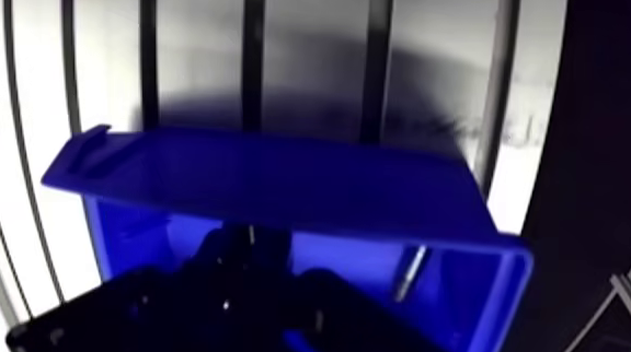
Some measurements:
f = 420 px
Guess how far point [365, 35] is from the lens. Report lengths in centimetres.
Roughly 15.5 cm from the viewpoint.

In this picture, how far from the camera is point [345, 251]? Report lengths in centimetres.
Its depth is about 19.0 cm.

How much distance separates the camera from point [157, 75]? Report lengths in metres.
Roughly 0.187 m from the viewpoint.

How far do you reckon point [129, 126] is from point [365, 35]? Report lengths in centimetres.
Somewhere around 11.7 cm.

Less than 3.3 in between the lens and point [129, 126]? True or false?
false

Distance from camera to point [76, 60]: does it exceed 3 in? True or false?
true

